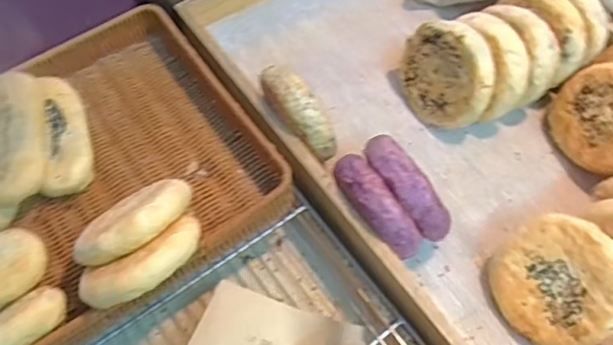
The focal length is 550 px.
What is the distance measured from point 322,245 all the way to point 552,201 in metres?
0.269

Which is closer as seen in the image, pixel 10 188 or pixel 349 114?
pixel 10 188

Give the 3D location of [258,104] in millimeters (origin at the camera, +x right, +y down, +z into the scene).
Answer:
(-51, -72, 583)

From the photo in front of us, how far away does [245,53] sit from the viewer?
2.404 ft

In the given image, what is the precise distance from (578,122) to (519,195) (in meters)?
0.104

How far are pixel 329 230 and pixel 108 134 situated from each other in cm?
26.4

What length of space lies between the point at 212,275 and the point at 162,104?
0.211 m

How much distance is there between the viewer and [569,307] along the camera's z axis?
1.629 ft

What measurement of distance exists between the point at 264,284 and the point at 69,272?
187 mm

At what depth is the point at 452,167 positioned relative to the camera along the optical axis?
2.061ft

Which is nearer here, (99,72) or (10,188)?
(10,188)

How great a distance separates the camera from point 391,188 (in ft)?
1.669

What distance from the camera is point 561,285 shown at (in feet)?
1.648

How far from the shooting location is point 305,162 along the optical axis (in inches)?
21.59

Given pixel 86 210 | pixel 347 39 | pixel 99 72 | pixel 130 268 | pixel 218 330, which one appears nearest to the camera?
pixel 130 268

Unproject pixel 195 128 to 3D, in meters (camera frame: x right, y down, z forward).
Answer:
(-0.123, -0.048, 0.605)

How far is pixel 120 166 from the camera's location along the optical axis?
1.908 feet

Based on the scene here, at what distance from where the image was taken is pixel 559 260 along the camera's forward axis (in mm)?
506

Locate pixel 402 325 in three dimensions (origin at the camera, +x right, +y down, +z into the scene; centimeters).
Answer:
(8.7, 13.9, 49.9)

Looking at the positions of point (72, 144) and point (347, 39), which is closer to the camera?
point (72, 144)

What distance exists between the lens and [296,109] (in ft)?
1.786

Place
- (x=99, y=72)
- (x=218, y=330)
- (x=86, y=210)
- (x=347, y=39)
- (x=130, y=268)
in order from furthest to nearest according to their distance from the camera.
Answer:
1. (x=347, y=39)
2. (x=99, y=72)
3. (x=86, y=210)
4. (x=218, y=330)
5. (x=130, y=268)

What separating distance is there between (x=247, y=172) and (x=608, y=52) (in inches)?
16.61
